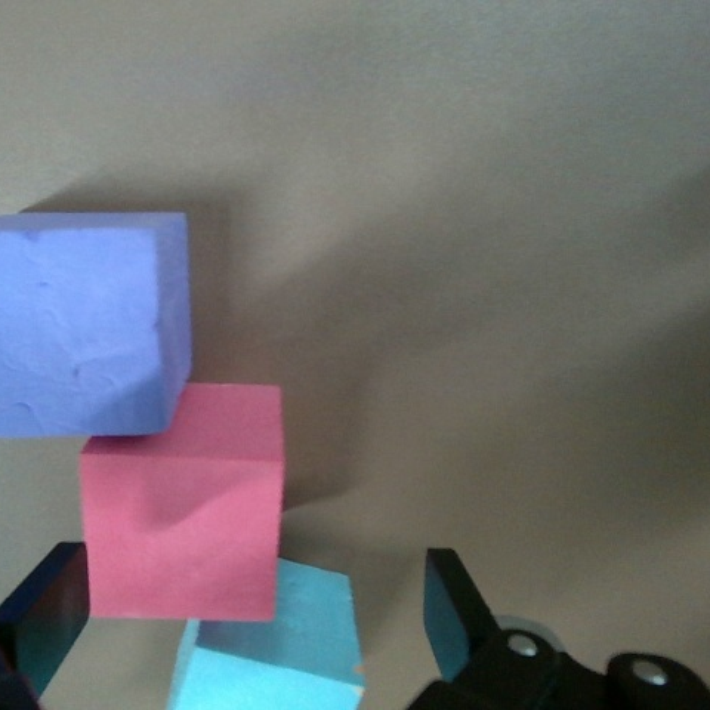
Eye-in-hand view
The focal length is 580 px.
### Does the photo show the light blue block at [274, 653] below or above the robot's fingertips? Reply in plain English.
In the photo, the light blue block at [274, 653] is below the robot's fingertips.

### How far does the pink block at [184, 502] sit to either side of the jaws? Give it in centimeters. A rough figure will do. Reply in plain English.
The TCP must translate sideways to align with the pink block at [184, 502], by 2 centimeters to the left.

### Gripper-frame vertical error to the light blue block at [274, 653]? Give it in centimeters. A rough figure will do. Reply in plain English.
The up/down move of the end effector in its own frame that lines it up with the light blue block at [274, 653] is 4 centimeters down.

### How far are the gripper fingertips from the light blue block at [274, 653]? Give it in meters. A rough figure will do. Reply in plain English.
The gap from the gripper tips to the light blue block at [274, 653] is around 0.05 meters.

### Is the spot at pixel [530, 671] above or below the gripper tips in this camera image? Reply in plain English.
In the camera image, the spot at pixel [530, 671] is below the gripper tips.

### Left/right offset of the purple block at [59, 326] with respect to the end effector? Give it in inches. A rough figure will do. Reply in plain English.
To be in line with the purple block at [59, 326], the fingertips should slide 2 inches to the left.

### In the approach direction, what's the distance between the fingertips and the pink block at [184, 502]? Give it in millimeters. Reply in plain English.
Moving straight along its axis, the tool tip reaches the level of the pink block at [184, 502] after 7 millimeters.

